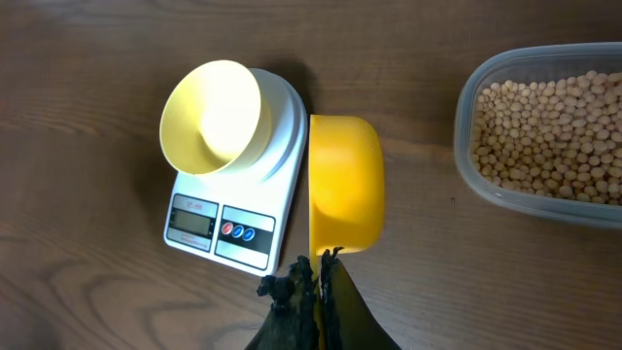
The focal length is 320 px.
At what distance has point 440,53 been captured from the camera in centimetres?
32.3

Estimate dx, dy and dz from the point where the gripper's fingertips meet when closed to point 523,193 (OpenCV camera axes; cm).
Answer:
(14.0, -2.1, 10.8)

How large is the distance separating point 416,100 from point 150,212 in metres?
0.354

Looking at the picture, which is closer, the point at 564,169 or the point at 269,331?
the point at 269,331

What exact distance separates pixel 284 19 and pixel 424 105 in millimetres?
219

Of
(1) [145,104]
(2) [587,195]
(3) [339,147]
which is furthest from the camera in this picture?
(1) [145,104]

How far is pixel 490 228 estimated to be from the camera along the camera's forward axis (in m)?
0.269

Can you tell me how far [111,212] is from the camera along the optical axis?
438mm

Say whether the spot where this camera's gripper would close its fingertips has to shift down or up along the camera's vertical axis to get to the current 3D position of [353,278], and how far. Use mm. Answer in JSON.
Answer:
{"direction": "down", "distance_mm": 65}

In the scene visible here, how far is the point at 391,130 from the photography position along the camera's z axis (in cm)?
32.2

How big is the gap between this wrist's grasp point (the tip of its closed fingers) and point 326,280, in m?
0.017

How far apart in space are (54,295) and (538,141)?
0.601 metres

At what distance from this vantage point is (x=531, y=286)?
250 millimetres

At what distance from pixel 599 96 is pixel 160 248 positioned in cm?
44.9

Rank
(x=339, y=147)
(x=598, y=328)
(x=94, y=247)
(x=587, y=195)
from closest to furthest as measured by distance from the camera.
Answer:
(x=339, y=147) → (x=587, y=195) → (x=598, y=328) → (x=94, y=247)

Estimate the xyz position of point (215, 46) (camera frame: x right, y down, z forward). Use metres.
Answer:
(-0.131, -0.179, 0.443)

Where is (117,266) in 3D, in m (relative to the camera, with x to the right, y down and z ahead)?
(-0.251, 0.123, 0.411)

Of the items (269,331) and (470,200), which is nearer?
(269,331)

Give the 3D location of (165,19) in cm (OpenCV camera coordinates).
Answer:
(-22.6, -24.4, 49.8)

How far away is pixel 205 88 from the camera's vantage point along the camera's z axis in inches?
13.20

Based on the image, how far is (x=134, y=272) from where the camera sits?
39.8 cm

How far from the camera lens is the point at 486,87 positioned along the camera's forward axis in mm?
244

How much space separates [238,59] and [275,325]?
1.345ft

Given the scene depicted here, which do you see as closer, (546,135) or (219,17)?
(546,135)

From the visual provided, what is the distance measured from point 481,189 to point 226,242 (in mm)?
249

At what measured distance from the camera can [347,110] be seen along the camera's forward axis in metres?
0.345

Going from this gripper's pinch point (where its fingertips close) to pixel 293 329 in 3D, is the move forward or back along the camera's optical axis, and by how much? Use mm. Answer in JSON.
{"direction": "back", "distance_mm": 32}
